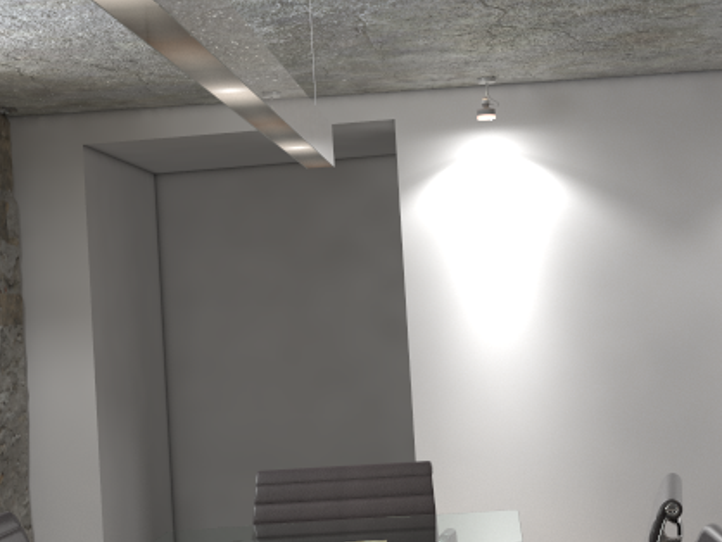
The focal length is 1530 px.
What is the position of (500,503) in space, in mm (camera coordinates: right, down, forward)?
(566, 943, 6219)

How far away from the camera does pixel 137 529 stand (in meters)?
6.94

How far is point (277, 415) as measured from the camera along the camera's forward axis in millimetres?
7675

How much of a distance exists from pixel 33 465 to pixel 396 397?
1.97 m

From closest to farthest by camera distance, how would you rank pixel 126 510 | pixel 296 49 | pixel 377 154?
1. pixel 296 49
2. pixel 126 510
3. pixel 377 154

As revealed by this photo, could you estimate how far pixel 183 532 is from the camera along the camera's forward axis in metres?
3.97

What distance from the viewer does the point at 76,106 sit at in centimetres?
624

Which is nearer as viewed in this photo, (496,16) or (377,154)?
(496,16)

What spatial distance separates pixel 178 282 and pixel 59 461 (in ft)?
5.16

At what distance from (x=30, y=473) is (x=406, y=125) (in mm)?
2100

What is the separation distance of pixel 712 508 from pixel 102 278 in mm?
2720

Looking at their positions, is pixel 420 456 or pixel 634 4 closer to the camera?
pixel 634 4

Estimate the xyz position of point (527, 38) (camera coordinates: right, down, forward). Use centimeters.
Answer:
(57, -80, 523)

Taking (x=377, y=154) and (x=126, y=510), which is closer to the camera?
(x=126, y=510)

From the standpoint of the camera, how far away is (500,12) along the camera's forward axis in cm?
474

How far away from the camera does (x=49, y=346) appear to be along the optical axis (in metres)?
6.39

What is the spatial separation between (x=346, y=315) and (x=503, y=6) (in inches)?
127

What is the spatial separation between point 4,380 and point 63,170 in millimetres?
908

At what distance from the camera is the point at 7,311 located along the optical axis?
6.16 m

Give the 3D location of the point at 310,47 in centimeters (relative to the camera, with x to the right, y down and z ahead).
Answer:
(-17, -76, 518)

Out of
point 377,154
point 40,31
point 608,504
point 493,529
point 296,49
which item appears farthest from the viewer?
point 377,154

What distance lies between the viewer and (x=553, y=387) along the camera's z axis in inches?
245

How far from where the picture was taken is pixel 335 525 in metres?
3.90
